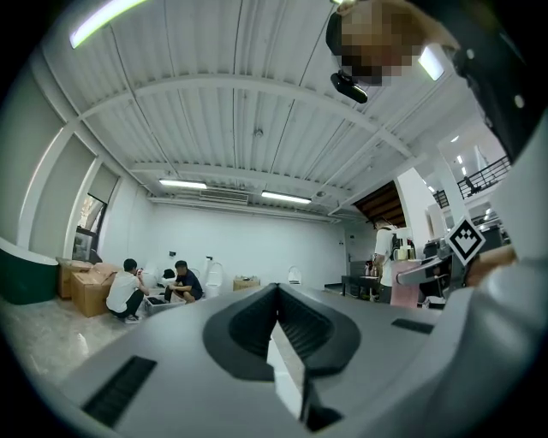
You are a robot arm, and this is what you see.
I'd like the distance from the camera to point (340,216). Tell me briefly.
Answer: Point (340,216) sits about 380 cm away.
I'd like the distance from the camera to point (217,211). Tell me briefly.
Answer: Point (217,211) sits about 360 cm away.
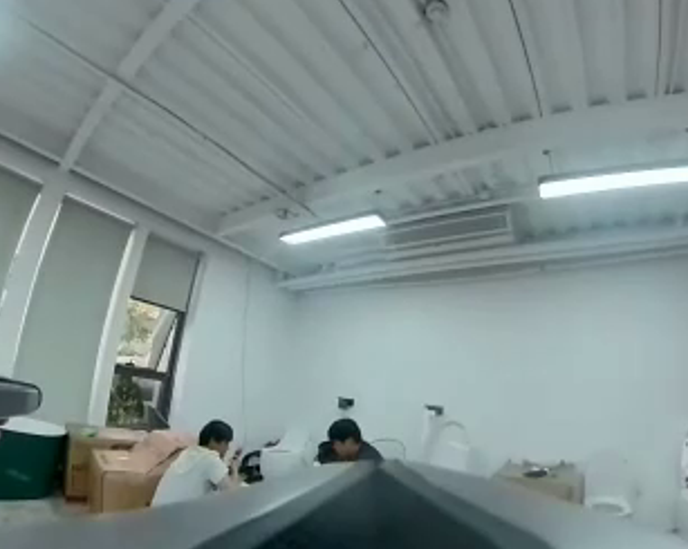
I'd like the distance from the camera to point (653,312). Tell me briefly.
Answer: Point (653,312) sits about 218 cm away.
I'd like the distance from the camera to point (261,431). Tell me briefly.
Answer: Point (261,431) sits about 391 cm away.
